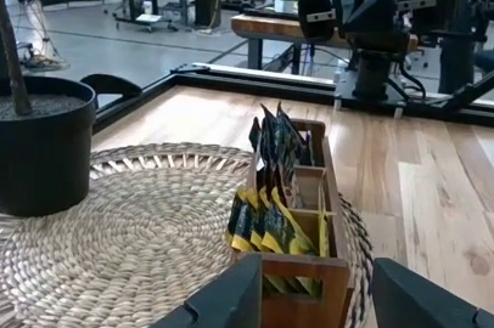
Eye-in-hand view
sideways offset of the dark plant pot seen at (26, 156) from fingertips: Left by 22 cm
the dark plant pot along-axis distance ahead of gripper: 21 cm
